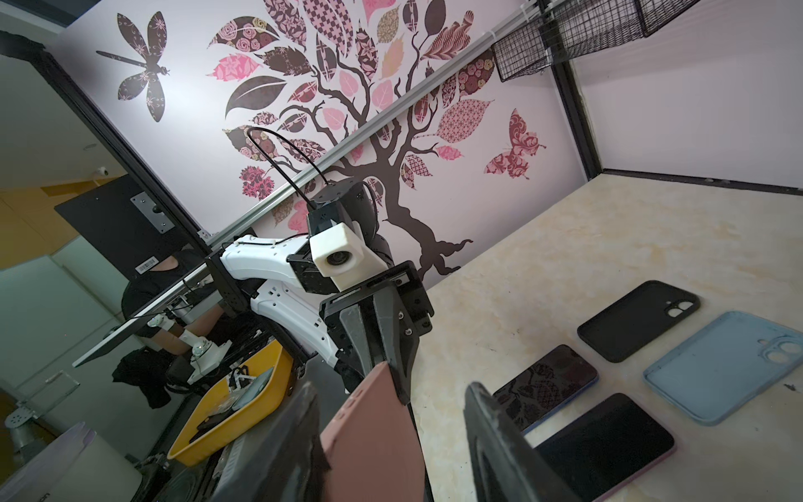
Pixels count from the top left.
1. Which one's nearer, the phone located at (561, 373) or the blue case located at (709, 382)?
blue case
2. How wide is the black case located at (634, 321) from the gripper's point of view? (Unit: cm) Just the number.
7.4
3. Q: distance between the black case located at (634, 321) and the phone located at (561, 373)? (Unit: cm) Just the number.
13.3
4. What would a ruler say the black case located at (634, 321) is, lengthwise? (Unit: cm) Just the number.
15.4
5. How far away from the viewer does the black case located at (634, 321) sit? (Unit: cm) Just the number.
42.2
